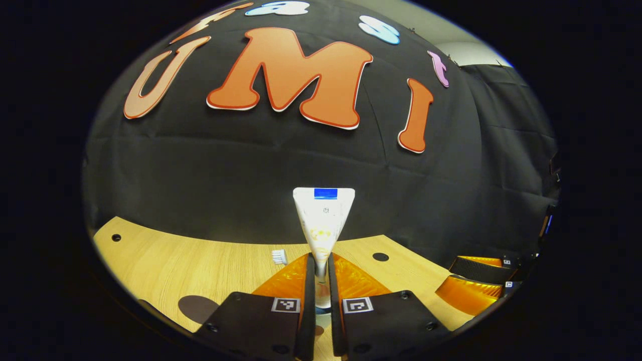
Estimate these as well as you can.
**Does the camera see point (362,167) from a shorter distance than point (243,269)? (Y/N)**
N

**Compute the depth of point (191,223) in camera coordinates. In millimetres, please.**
347 millimetres

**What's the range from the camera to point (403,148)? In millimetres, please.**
496 millimetres

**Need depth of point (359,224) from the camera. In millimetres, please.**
553 millimetres

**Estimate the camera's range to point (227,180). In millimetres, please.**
352 millimetres

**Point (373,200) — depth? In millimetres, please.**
531 millimetres

